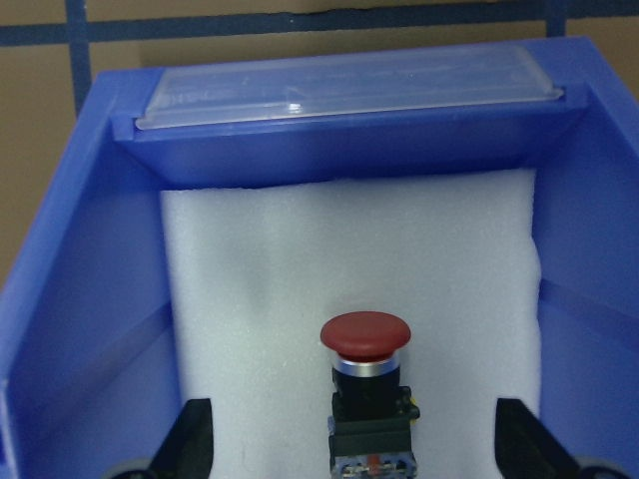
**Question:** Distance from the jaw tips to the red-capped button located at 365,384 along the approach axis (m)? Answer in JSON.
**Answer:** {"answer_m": 0.030}

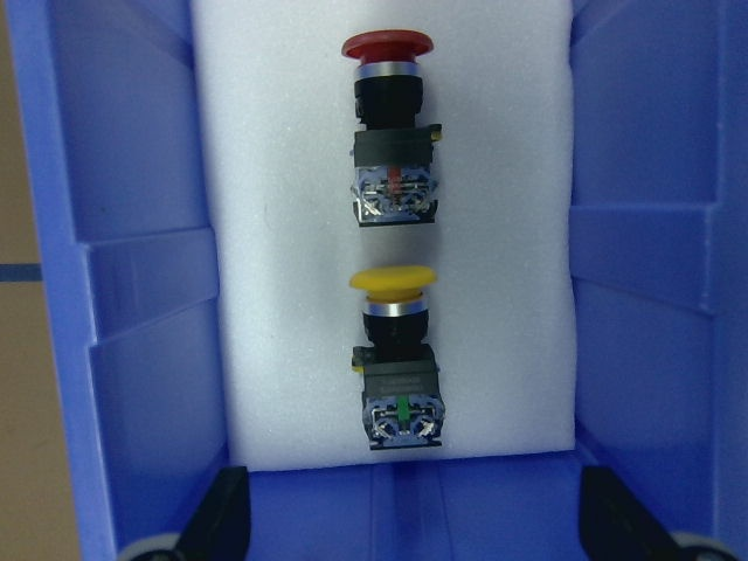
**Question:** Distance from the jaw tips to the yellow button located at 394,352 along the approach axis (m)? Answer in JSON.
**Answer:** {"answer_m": 0.079}

